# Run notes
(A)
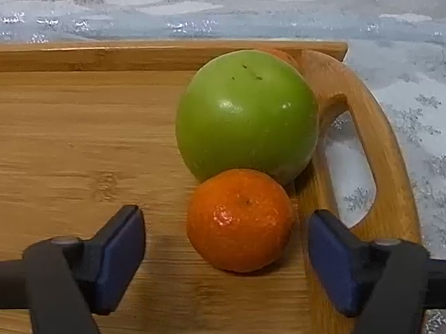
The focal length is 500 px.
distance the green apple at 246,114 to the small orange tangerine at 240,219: 4.0 cm
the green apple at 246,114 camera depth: 18.2 cm
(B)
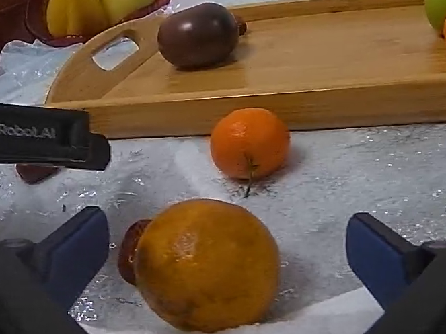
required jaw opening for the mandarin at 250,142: 4.0 cm
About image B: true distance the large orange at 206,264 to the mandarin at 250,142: 9.6 cm
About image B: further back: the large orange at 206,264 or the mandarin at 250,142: the mandarin
